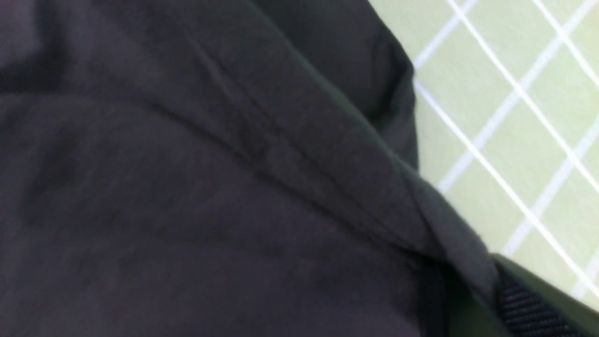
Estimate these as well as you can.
The photo places the point at (142,25) at a depth of 0.151 m.
Measured from the camera, the point at (244,47) is 0.153 m away.
From where the picture was taken, the point at (225,309) is about 0.164 m away.
The Euclidean distance from the point at (193,94) to the point at (142,25) measures 0.029 m.
